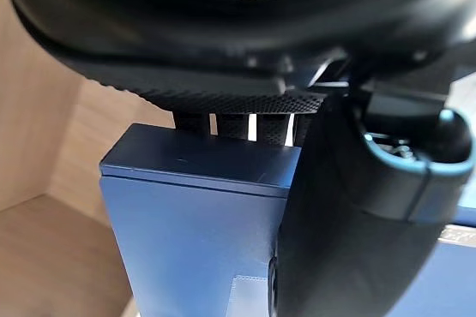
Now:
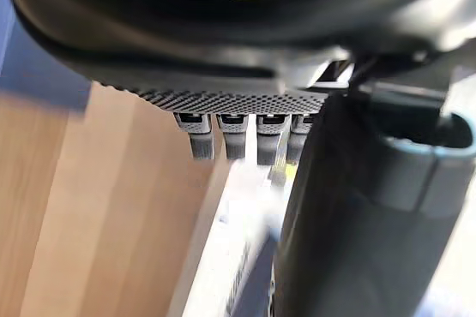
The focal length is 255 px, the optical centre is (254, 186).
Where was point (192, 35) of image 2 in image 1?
on the gripper
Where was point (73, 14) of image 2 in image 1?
on the gripper
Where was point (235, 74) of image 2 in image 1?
on the gripper
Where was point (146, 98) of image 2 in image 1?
on the gripper
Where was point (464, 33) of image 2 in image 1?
on the gripper
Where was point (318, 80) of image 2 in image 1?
on the gripper
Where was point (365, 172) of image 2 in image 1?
on the gripper
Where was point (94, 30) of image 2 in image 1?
on the gripper
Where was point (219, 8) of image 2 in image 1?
on the gripper
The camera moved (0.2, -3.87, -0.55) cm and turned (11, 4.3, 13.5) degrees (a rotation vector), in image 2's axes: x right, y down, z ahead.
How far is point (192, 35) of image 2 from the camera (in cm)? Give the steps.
Match in image 1: it moves with the camera, so can't triangulate
Depth ≈ 4.4 cm
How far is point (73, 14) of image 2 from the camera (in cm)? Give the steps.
Match in image 1: it moves with the camera, so can't triangulate
Depth ≈ 4.3 cm
